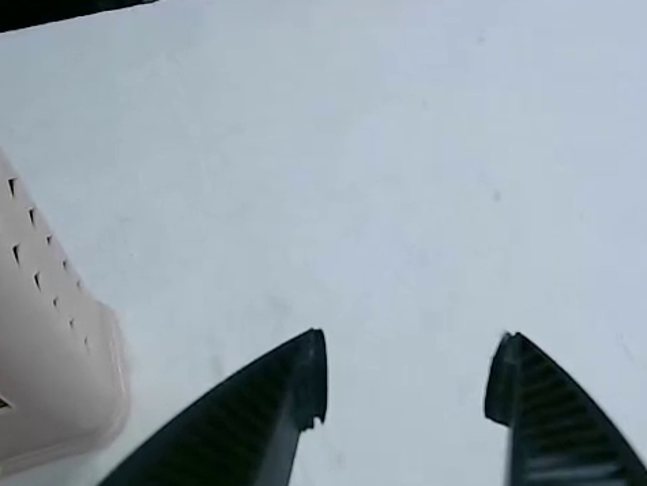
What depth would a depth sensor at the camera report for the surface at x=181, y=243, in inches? 12.7 inches
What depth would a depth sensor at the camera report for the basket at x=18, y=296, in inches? 7.3 inches
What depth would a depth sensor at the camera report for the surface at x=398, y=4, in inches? 16.8 inches
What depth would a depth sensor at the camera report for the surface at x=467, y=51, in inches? 15.8 inches
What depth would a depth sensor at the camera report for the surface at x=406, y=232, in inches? 12.8 inches
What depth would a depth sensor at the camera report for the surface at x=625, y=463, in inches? 3.5 inches
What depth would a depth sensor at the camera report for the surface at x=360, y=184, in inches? 13.5 inches
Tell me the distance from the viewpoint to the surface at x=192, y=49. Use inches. 15.8 inches
